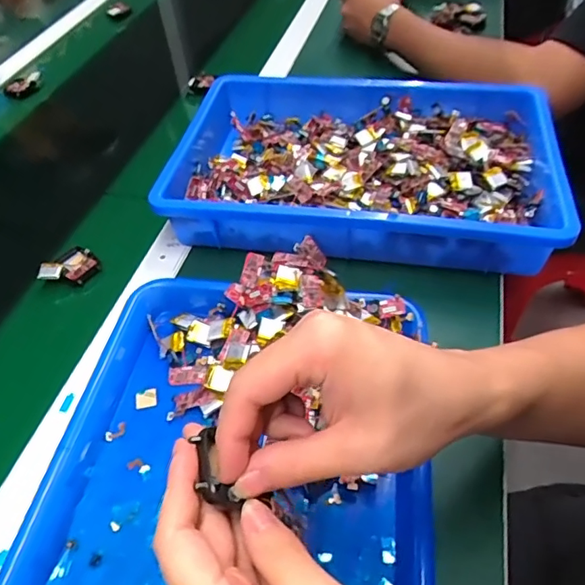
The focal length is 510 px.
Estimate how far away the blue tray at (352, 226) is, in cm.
53.9
